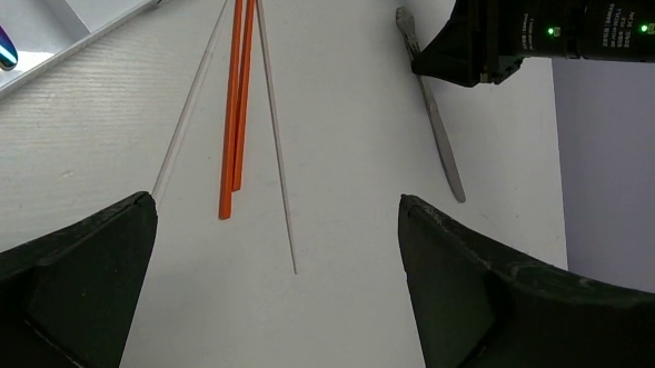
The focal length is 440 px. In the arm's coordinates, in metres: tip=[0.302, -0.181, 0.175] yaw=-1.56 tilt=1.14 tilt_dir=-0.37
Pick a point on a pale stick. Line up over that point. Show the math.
Pale stick: at (190, 95)
Where the gripper would land: (121, 203)
Gap right in the picture ≈ 0.043 m
Gap up in the picture ≈ 0.077 m
Picture right, in the arm's axes = (cos(yaw), sin(yaw)) = (cos(-1.56), sin(-1.56)) = (0.011, -1.000)
Picture up, in the arm's axes = (-sin(yaw), cos(yaw)) = (1.000, 0.011)
Move = gap right · picture right + gap up · picture up = 0.043 · (0.011, -1.000) + 0.077 · (1.000, 0.011) = (0.077, -0.042) m
Target = tip + move = (0.302, -0.181) + (0.077, -0.042) = (0.379, -0.223) m
Distance to move = √(0.077² + (-0.042)²) = 0.088 m
Already lined up (within 0.02 m)? 0.088 ≥ 0.02, so no
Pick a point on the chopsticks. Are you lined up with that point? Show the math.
Chopsticks: at (235, 106)
Where the gripper would land: (121, 203)
Gap right in the picture ≈ 0.078 m
Gap up in the picture ≈ 0.073 m
Picture right, in the arm's axes = (cos(yaw), sin(yaw)) = (cos(-1.56), sin(-1.56)) = (0.011, -1.000)
Picture up, in the arm's axes = (-sin(yaw), cos(yaw)) = (1.000, 0.011)
Move = gap right · picture right + gap up · picture up = 0.078 · (0.011, -1.000) + 0.073 · (1.000, 0.011) = (0.074, -0.077) m
Target = tip + move = (0.302, -0.181) + (0.074, -0.077) = (0.376, -0.258) m
Distance to move = √(0.074² + (-0.077)²) = 0.107 m
Lined up (within 0.02 m)? 0.107 ≥ 0.02, so no
